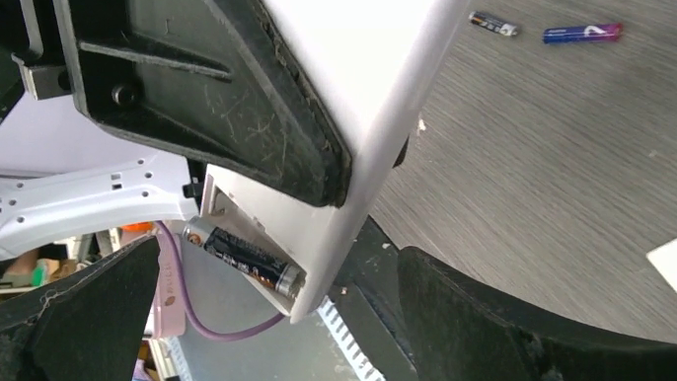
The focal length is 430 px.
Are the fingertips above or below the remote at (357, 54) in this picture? Below.
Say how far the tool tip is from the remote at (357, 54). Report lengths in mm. 82 mm.
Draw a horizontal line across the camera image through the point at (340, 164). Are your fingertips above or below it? Below.
